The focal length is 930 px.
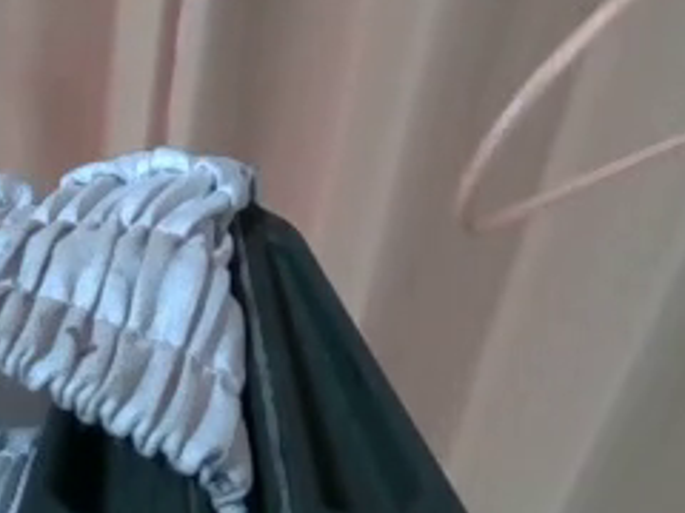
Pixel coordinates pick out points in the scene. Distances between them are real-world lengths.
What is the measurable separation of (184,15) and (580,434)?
1.398 feet

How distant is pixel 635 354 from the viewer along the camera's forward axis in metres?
0.688

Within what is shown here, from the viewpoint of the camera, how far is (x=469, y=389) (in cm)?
73.7

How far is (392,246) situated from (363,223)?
0.089 ft

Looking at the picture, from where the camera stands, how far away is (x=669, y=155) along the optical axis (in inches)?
24.35

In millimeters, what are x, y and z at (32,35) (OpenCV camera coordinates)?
(-247, -179, 714)

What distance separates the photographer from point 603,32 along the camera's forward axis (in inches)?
23.08

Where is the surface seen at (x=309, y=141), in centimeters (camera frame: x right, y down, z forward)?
(-2.7, -8.5, 69.8)

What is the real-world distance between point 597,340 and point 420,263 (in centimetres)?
12.9

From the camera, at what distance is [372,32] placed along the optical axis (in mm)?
643

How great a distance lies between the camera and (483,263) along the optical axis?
0.679 metres

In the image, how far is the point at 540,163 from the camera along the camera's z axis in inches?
24.96

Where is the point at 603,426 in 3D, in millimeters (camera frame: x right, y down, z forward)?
(181, 123, 722)

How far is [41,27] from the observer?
69.7 cm

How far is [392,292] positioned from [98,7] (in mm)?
313

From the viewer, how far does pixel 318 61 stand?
0.662m

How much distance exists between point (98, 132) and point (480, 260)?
32.6 centimetres

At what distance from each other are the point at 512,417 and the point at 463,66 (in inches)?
10.96
